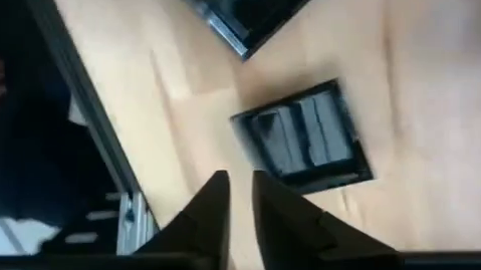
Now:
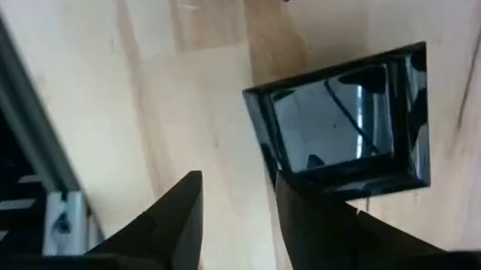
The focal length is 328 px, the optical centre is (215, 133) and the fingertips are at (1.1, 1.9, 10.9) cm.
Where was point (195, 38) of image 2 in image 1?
[201, 87]
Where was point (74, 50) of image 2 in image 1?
[132, 98]
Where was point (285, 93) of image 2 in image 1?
[262, 115]
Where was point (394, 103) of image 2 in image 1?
[336, 119]
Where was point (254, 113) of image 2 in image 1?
[244, 132]
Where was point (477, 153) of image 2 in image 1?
[417, 154]
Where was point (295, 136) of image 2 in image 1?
[270, 145]
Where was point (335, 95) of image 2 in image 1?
[293, 115]
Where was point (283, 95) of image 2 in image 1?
[261, 117]
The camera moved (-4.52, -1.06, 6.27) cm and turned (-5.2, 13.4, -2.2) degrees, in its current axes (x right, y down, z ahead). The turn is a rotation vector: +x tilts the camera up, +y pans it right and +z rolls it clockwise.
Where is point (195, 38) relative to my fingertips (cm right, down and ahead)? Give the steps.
In image 1: (201, 87)
Lens distortion: small
Corrected for the turn = (201, 87) rotated by (5.2, -13.4, 2.2) degrees = (123, 52)
Shift in x = 123 - 195 = -72 px
Pixels from centre = 123 - 215 = -92 px
Depth = (focal length * move right - pixels from centre * move ahead) / shift = (328 * (-4.52) - (-92) * 6.27) / (-72) = (-1482.56 - (-576.84)) / (-72) = -905.72 / (-72) = 12.6 cm
Right of the camera = (x - centre x) * depth / focal length = (195 - 215) * 12.6 / 328 = -0.8 cm
Down from the camera = (y - centre y) * depth / focal length = (38 - 133) * 12.6 / 328 = -3.6 cm
From the fingertips = (right, down, depth) - fingertips = (-0.8, -3.6, 12.6) - (1.1, 1.9, 10.9) = (-1.9, -5.5, 1.7) cm
Between the fingers? no
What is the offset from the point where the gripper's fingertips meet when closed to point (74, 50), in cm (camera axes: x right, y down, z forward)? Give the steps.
In image 1: (132, 98)
Lens distortion: small
Corrected for the turn = (132, 98) rotated by (5.2, -13.4, 2.2) degrees = (44, 57)
Shift in x = 44 - 74 = -30 px
Pixels from centre = 44 - 215 = -171 px
Depth = (focal length * move right - pixels from centre * move ahead) / shift = (328 * (-4.52) - (-171) * 6.27) / (-30) = (-1482.56 - (-1072.17)) / (-30) = -410.39 / (-30) = 13.7 cm
Right of the camera = (x - centre x) * depth / focal length = (74 - 215) * 13.7 / 328 = -5.9 cm
Down from the camera = (y - centre y) * depth / focal length = (50 - 133) * 13.7 / 328 = -3.5 cm
From the fingertips = (right, down, depth) - fingertips = (-5.9, -3.5, 13.7) - (1.1, 1.9, 10.9) = (-7.0, -5.4, 2.8) cm
Between the fingers? no
